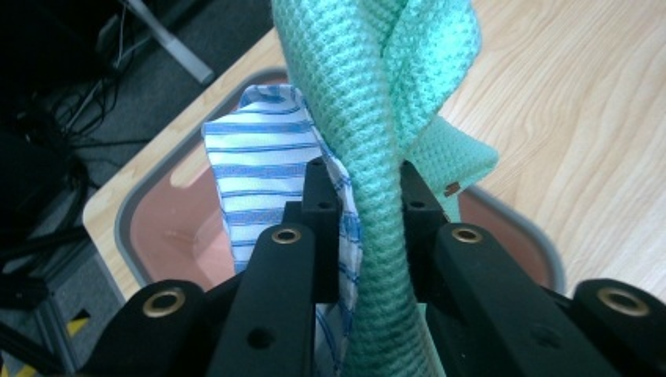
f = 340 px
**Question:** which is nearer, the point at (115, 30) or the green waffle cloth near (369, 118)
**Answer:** the green waffle cloth near (369, 118)

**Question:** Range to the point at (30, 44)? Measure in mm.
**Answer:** 1226 mm

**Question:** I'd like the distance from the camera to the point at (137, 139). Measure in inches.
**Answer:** 55 in

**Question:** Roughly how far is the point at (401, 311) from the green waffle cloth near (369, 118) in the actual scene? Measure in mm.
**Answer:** 47 mm

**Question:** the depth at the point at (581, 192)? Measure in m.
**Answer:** 0.27 m

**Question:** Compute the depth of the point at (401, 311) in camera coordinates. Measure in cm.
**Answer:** 8 cm

